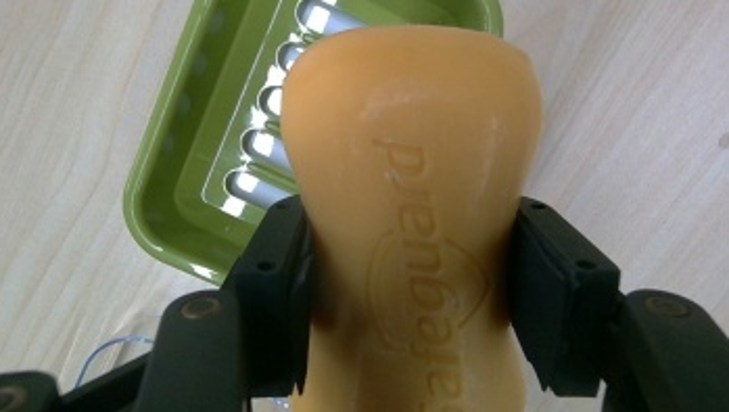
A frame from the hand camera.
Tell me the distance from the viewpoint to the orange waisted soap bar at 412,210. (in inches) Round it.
It's about 3 inches away.
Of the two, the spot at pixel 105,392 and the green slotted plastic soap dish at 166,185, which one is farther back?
The green slotted plastic soap dish at 166,185 is deeper.
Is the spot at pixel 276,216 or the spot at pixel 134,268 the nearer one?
The spot at pixel 276,216, by the look of it.
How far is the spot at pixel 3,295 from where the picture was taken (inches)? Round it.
It's 8 inches away.
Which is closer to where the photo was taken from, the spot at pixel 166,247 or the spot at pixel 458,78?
Going with the spot at pixel 458,78.
